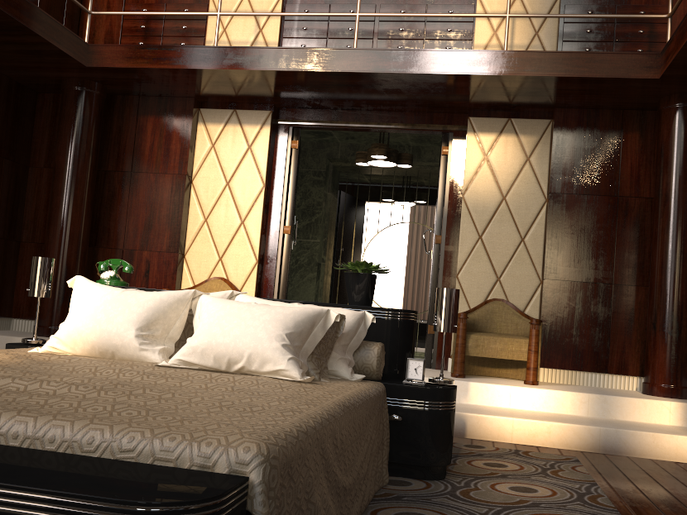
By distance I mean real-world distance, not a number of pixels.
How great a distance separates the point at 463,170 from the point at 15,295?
3640 millimetres

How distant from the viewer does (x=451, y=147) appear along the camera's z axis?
5.55 m

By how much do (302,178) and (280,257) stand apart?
5.66 ft

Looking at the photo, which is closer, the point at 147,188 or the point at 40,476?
the point at 40,476

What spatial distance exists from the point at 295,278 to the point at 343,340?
14.2ft

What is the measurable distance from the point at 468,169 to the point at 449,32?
1078 mm

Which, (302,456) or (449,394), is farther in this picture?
(449,394)

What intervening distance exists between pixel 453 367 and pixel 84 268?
283 centimetres

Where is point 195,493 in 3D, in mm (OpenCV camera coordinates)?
(-221, 352, 1092)

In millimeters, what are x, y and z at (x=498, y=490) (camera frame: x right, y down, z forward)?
(583, 877, 2752)

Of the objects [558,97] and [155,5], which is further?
[155,5]

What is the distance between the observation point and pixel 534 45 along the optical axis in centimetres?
535

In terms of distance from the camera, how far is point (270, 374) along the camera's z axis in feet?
8.02

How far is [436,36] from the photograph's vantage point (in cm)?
556

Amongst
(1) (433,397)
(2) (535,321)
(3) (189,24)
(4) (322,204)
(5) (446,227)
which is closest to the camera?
(1) (433,397)

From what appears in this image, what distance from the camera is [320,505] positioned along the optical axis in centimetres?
159

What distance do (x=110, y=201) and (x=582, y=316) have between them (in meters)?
3.63

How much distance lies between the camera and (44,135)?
5.90m

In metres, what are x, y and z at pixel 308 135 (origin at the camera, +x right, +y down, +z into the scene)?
(-0.34, -1.17, 7.00)

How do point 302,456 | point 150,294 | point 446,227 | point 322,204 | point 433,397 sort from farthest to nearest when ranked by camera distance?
point 322,204, point 446,227, point 433,397, point 150,294, point 302,456

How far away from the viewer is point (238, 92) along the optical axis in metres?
5.49

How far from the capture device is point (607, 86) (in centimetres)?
467

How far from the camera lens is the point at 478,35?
17.9ft
